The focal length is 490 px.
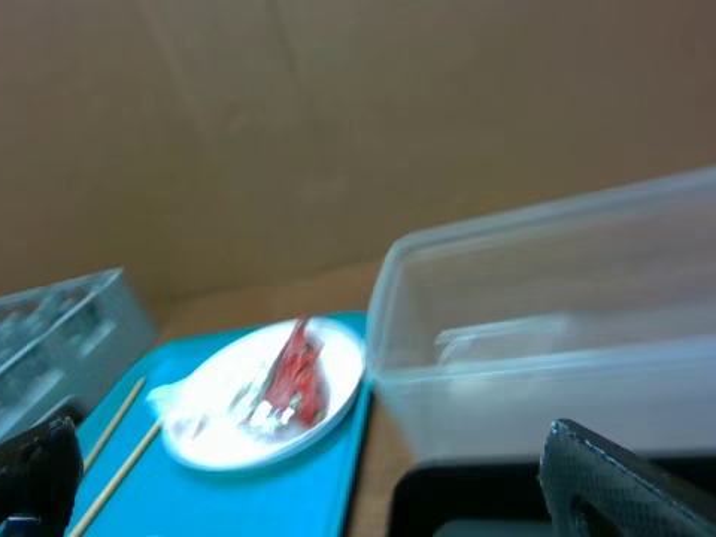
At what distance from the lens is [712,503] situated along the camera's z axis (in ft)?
0.219

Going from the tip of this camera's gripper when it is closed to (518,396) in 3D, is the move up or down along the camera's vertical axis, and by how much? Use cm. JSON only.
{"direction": "down", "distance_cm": 3.1}

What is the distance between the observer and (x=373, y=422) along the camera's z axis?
37.6 cm

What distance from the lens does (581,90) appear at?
529 mm

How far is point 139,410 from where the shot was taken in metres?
0.489

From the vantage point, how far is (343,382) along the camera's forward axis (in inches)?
15.70

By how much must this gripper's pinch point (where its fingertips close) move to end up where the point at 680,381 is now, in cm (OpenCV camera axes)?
(16.0, 1.8, 14.6)

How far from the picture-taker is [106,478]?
407 mm

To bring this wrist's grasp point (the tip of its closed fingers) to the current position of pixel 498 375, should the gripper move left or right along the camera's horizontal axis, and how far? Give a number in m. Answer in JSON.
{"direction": "right", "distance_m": 0.080}

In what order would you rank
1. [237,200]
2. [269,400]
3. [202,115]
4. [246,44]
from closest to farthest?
[269,400] < [246,44] < [202,115] < [237,200]

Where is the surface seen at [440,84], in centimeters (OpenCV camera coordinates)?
(9.0, -20.4, 54.4)

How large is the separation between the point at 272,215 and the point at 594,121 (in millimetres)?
394

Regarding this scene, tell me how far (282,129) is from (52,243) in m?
0.446

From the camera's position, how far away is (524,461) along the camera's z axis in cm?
26.4

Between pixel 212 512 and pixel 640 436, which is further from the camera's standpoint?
pixel 212 512

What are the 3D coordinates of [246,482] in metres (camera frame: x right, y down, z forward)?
(-0.084, 0.162, 0.359)

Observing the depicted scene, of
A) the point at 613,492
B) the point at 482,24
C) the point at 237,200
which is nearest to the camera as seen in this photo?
the point at 613,492

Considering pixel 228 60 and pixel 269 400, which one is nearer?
pixel 269 400

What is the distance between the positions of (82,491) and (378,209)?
441 mm

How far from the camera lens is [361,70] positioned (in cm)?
54.8

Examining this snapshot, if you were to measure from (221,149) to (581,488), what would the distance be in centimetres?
60.4

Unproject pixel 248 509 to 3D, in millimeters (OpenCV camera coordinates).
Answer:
(-78, 171, 336)

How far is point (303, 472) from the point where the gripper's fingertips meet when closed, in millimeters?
284

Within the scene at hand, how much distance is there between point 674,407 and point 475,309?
0.629ft

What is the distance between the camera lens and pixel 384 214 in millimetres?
626

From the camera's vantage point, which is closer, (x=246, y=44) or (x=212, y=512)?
(x=212, y=512)

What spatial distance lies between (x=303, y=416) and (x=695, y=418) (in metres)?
0.240
